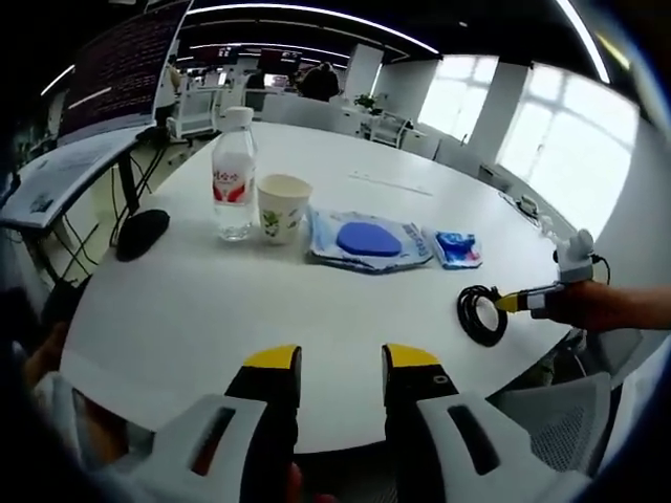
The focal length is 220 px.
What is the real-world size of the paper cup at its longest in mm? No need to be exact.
Roughly 95 mm.
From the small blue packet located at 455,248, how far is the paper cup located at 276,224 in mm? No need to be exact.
The distance is about 334 mm.
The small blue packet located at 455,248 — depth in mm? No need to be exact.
Looks like 398 mm.
